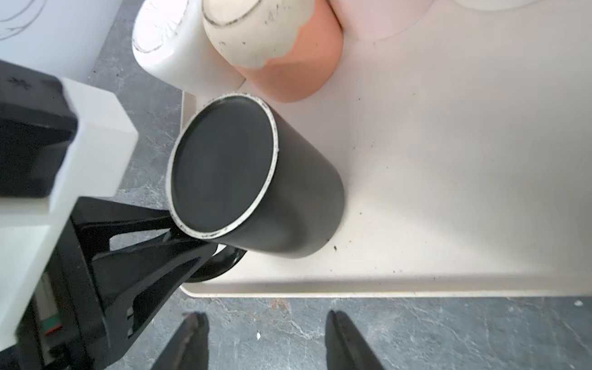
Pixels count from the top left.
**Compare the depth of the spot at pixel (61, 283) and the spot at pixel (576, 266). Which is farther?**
the spot at pixel (576, 266)

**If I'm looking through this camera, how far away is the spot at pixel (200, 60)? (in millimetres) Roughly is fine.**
251 mm

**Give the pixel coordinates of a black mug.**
(264, 184)

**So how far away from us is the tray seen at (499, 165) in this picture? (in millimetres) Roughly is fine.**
196 mm

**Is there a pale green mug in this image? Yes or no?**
no

